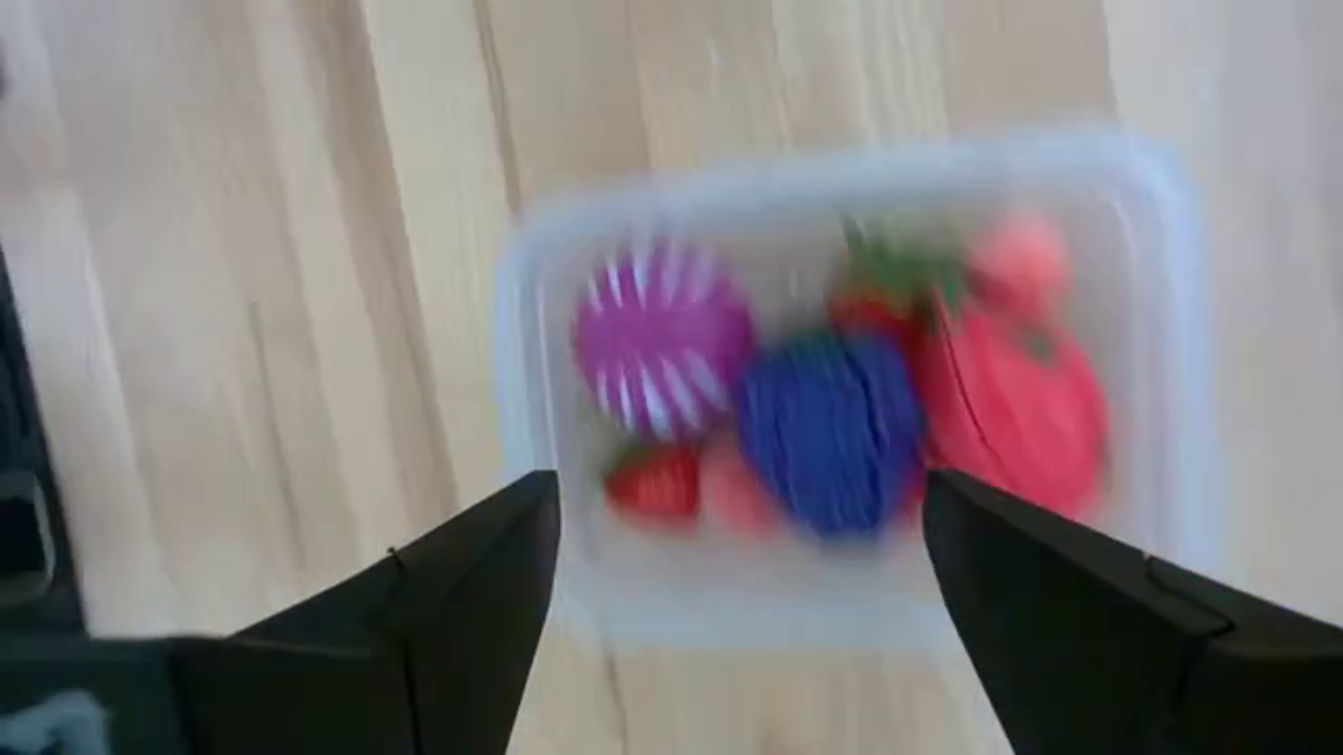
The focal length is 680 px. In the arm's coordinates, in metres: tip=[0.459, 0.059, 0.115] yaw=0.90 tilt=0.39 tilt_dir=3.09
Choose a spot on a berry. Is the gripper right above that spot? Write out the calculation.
Berry: at (655, 483)
Spot straight below the gripper: (776, 443)
Error right in the picture ≈ -0.037 m
Error up in the picture ≈ -0.016 m
Picture right, in the arm's axes = (cos(yaw), sin(yaw)) = (cos(0.90), sin(0.90)) = (0.622, 0.783)
Picture up, in the arm's axes = (-sin(yaw), cos(yaw)) = (-0.783, 0.622)
Move = error right · picture right + error up · picture up = -0.037 · (0.622, 0.783) + (-0.016) · (-0.783, 0.622) = (-0.010, -0.039) m
Goal = tip + move = (0.459, 0.059) + (-0.010, -0.039) = (0.449, 0.020) m
Distance to move = √((-0.010)² + (-0.039)²) = 0.040 m
Lined up (within 0.02 m)? 0.040 ≥ 0.02, so no
